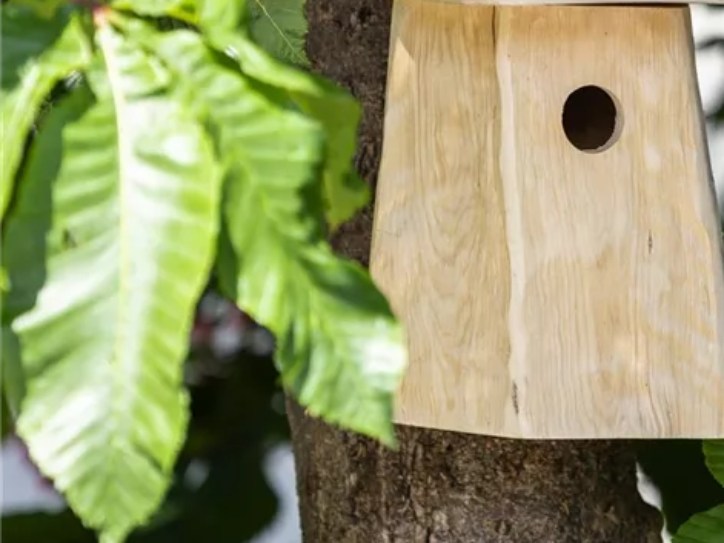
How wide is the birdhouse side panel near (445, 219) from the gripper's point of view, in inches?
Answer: Roughly 2.6 in.
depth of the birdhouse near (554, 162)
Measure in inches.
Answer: Roughly 49.2 in.
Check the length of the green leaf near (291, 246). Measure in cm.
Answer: Roughly 16.6 cm.
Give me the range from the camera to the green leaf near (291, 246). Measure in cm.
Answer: Roughly 90.7 cm.
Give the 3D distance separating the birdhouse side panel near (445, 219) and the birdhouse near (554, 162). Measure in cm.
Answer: Roughly 6.8 cm.
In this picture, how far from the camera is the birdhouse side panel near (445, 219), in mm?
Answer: Roughly 1272 mm.
